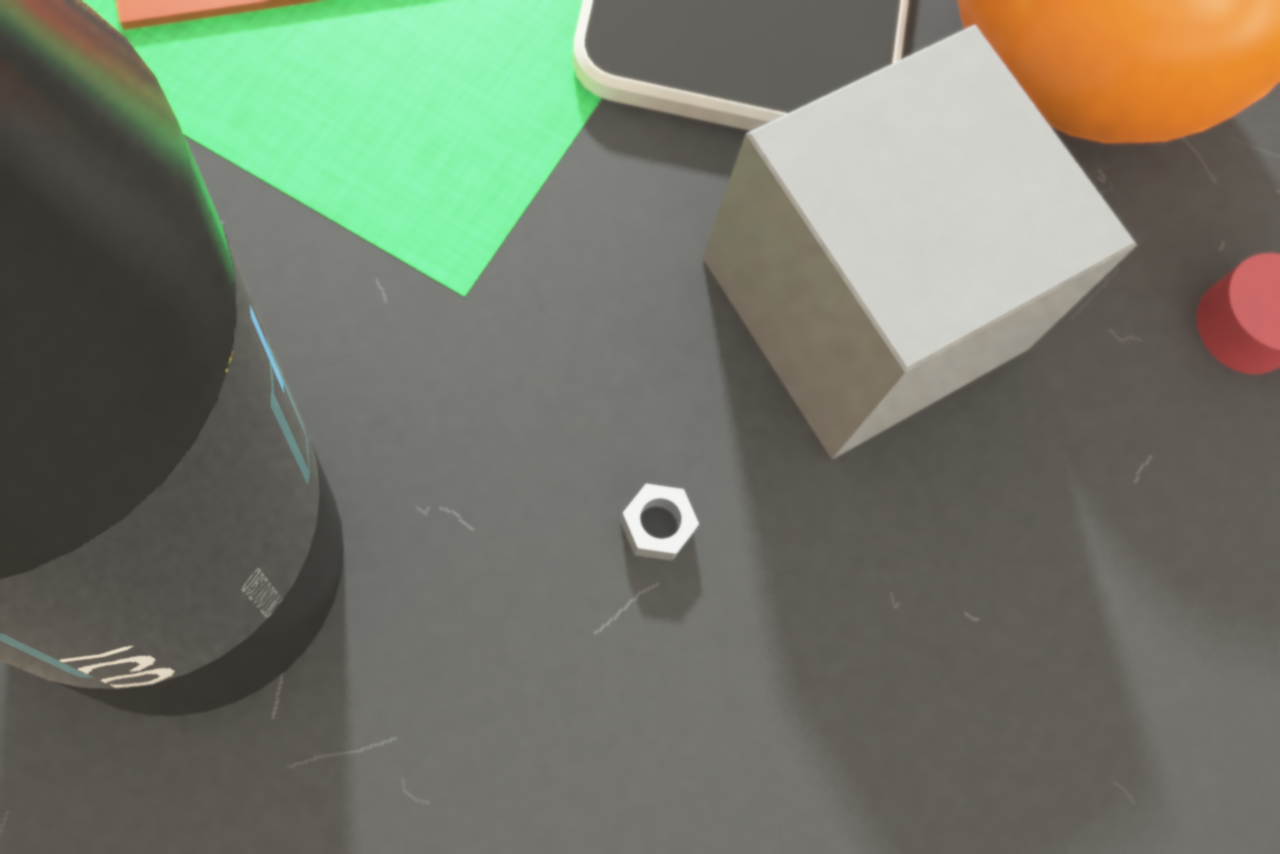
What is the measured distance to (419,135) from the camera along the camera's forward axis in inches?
11.15

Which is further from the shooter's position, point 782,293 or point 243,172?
point 243,172

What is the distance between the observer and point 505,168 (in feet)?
0.928

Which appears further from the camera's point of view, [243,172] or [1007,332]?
[243,172]

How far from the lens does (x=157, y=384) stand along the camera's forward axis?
0.124 m

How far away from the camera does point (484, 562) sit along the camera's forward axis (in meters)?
0.256

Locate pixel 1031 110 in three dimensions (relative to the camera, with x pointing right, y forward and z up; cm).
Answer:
(7.2, 24.1, 5.8)

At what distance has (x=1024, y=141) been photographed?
239 mm

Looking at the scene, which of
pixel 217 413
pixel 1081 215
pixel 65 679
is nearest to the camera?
pixel 217 413

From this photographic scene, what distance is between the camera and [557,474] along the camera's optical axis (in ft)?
0.863

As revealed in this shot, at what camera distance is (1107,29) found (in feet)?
0.820

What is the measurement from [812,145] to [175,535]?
0.437 feet

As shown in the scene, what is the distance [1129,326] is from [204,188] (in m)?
0.215

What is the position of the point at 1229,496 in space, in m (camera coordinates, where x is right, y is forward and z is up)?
(0.124, 0.278, -0.015)

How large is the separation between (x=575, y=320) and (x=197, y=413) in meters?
0.142

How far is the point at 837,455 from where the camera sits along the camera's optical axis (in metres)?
0.269

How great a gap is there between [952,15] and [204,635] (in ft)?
0.724

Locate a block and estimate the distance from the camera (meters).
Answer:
(906, 237), 0.230 meters
